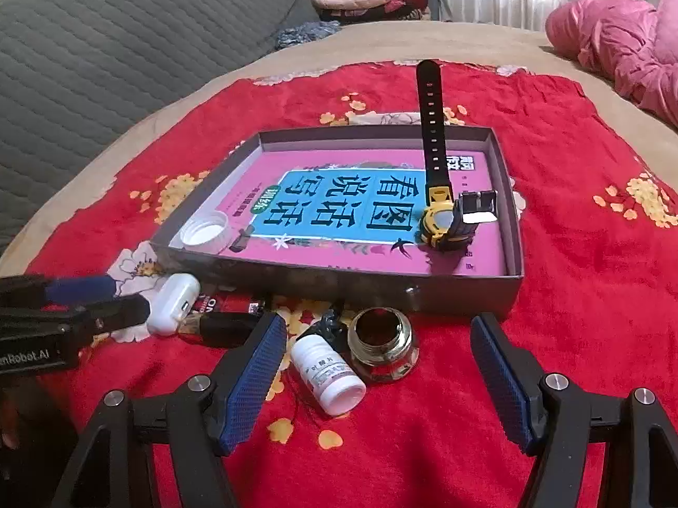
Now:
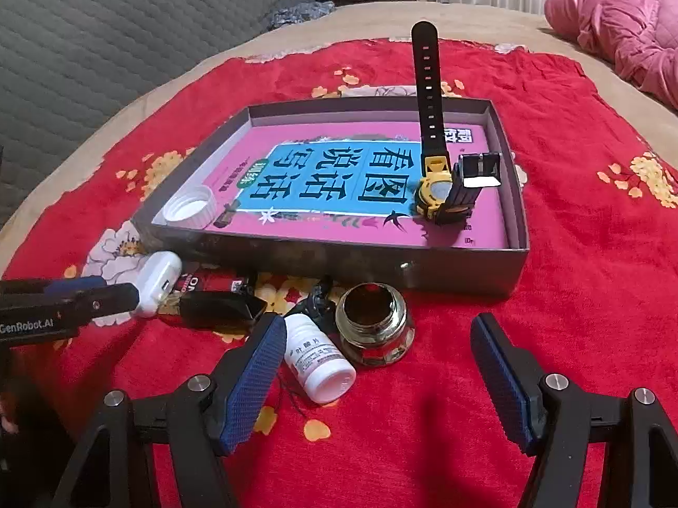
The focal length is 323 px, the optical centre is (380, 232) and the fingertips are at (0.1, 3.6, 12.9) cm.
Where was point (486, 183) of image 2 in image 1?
[484, 219]
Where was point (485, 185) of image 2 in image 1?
[482, 220]
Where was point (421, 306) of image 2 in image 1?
[425, 328]
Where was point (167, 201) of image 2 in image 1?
[183, 225]
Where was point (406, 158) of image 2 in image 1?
[412, 186]
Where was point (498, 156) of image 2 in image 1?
[494, 193]
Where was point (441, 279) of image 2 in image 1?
[443, 302]
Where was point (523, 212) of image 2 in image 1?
[520, 241]
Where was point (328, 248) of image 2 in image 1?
[339, 274]
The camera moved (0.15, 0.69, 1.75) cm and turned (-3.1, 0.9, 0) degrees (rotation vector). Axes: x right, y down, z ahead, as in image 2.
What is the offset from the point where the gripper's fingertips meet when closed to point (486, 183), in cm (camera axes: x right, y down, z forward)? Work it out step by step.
In image 1: (484, 219)
Lens distortion: too large to triangulate
Depth ≈ 14.3 cm
Right of the camera ≈ 4.9 cm
Down from the camera ≈ -2.3 cm
From the fingertips = (right, down, depth) - fingertips = (4.9, -2.3, 14.3) - (0.1, 3.6, 12.9) = (4.8, -5.9, 1.4) cm
Is that point where the fingertips would close? no
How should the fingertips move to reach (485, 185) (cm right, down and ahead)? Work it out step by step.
In image 1: (482, 220)
Lens distortion: small
Corrected for the turn = (482, 220) rotated by (3.1, -0.9, 0) degrees = (477, 203)
Parallax in y = 203 - 185 = 18 px
Pixels from centre = 203 - 232 = -29 px
Depth = (focal length · move down - pixels from centre · move ahead) / parallax = (323 · 0.69 - (-29) · 1.75) / 18 = (222.87 - (-50.75)) / 18 = 273.62 / 18 = 15.2 cm
Right of the camera ≈ 5.1 cm
Down from the camera ≈ -2.3 cm
From the fingertips = (right, down, depth) - fingertips = (5.1, -2.3, 15.2) - (0.1, 3.6, 12.9) = (5.0, -5.9, 2.3) cm
Is that point where the fingertips would close? no
